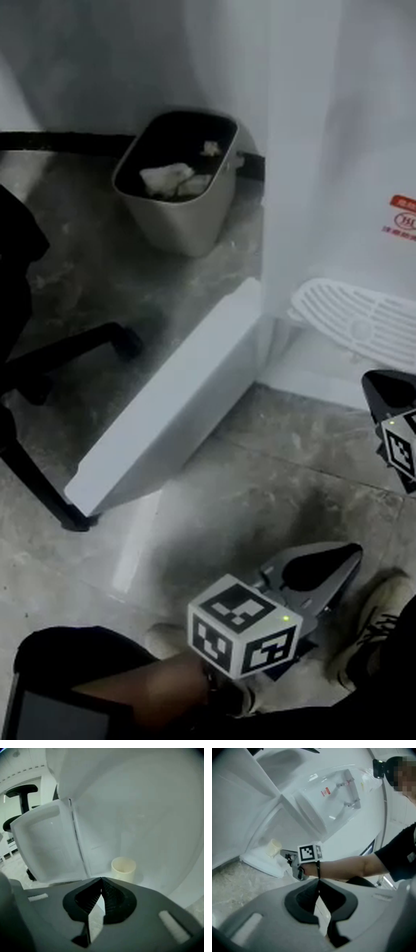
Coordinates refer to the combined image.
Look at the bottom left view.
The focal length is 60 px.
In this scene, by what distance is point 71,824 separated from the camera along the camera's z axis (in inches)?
6.43

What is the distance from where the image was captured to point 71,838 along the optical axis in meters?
0.185

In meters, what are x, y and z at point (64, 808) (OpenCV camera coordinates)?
(-0.110, -0.119, 0.137)

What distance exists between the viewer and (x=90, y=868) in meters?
0.252

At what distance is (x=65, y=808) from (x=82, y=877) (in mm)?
281

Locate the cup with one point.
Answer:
(123, 868)

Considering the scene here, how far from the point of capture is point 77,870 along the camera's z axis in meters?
0.251

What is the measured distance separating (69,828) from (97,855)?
14.2 cm

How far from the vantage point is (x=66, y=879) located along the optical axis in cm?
26.2

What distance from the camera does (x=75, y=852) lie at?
21.3 centimetres

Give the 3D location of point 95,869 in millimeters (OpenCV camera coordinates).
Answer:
(-31, 85, 255)

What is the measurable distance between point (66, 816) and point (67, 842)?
0.086 meters

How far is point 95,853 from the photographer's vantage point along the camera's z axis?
0.237 m

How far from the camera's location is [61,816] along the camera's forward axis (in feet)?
0.475
